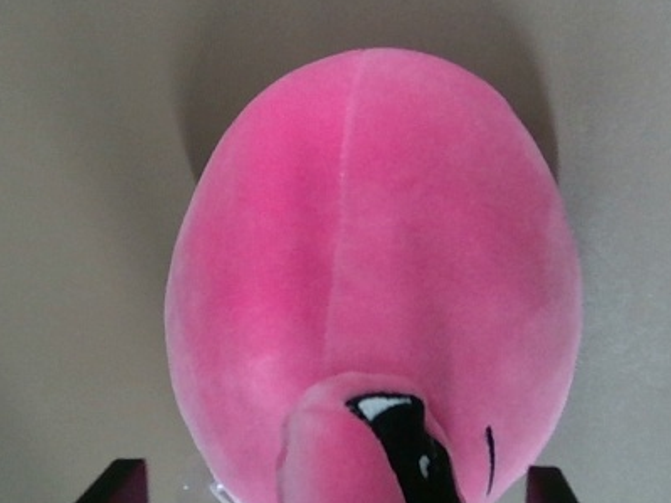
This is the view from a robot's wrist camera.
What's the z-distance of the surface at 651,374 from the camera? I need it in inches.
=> roughly 11.2in
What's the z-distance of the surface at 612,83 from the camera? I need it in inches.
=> roughly 9.0in
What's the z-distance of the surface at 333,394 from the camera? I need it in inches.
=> roughly 5.2in
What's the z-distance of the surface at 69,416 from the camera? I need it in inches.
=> roughly 16.1in
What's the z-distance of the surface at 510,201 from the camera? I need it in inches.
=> roughly 7.1in
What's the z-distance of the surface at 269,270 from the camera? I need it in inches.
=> roughly 6.5in
